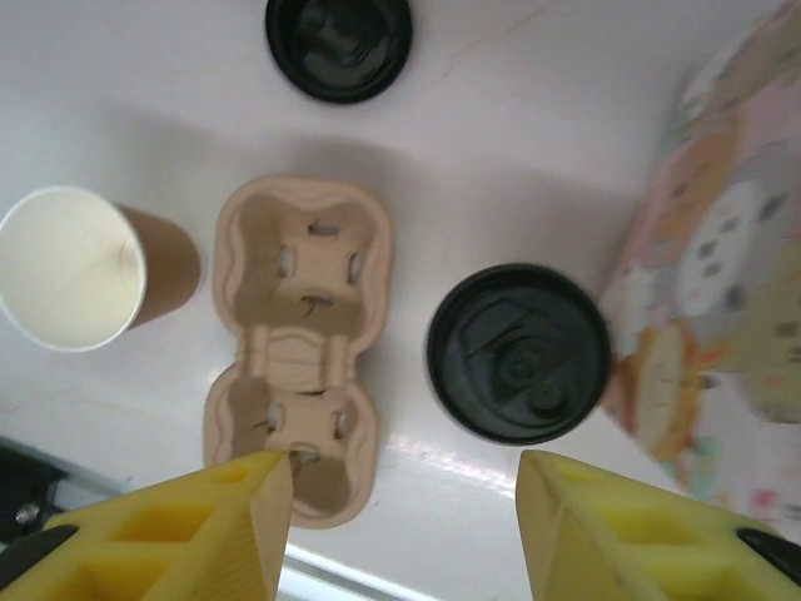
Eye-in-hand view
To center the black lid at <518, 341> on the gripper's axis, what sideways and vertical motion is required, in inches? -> 2.0 in to the right and 1.7 in down
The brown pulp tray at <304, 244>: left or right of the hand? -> Left
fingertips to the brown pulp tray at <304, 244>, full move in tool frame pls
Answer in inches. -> 2.6 in to the left, 1.6 in down and 9.4 in forward
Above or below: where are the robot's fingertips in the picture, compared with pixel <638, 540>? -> Above
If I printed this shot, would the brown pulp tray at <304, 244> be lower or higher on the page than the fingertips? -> Higher
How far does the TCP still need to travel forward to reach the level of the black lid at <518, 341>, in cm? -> Around 12.1 cm
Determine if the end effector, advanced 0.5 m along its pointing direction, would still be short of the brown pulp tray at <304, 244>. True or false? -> False
